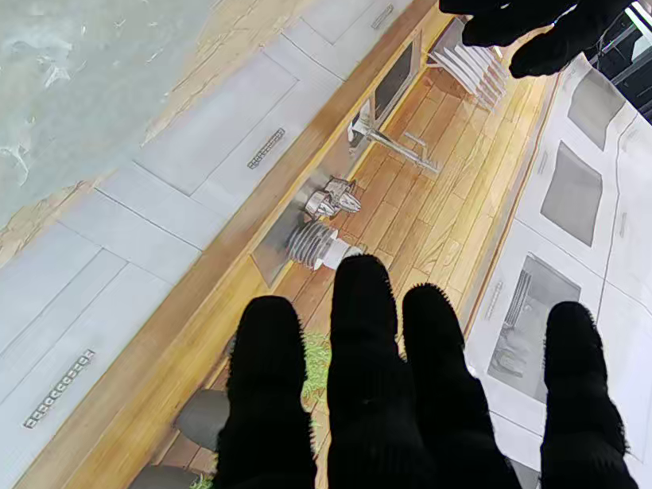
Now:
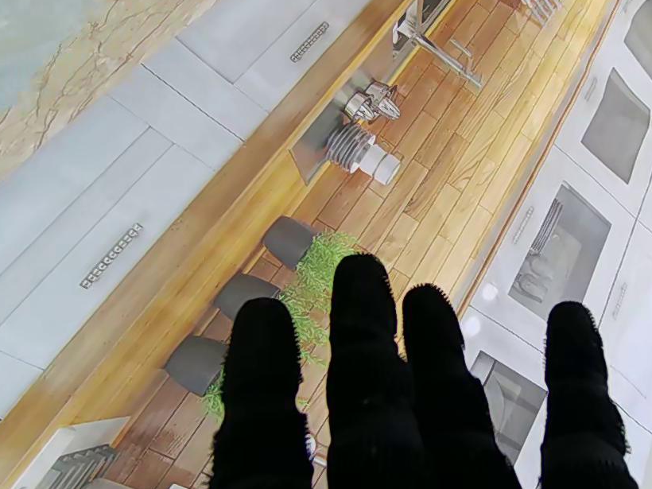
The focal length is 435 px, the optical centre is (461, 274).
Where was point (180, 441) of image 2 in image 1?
out of view
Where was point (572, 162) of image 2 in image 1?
[534, 232]
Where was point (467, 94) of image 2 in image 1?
[425, 180]
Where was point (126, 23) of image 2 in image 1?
[74, 155]
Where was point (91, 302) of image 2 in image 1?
[36, 443]
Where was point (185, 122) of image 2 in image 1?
[141, 239]
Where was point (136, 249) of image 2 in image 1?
[87, 377]
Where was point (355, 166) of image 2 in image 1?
[318, 262]
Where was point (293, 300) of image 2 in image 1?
hidden
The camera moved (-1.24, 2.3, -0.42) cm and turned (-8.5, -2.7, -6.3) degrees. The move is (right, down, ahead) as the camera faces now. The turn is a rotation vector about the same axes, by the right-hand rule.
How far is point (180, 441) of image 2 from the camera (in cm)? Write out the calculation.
Match in image 1: out of view, so can't triangulate
Depth by eye ≈ 44.8 cm
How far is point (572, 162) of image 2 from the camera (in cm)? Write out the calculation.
Match in image 1: (534, 232)
Lens distortion: small
Corrected for the turn = (534, 232) rotated by (8.5, 2.7, 6.3) degrees = (565, 175)
Shift in y = 175 - 162 = 13 px
Pixels from centre = 175 - 274 = -99 px
Depth = (focal length * move down - pixels from centre * move ahead) / shift = (435 * 2.3 - (-99) * (-0.42)) / 13 = (1000.5 - 41.58) / 13 = 958.92 / 13 = 73.8 cm
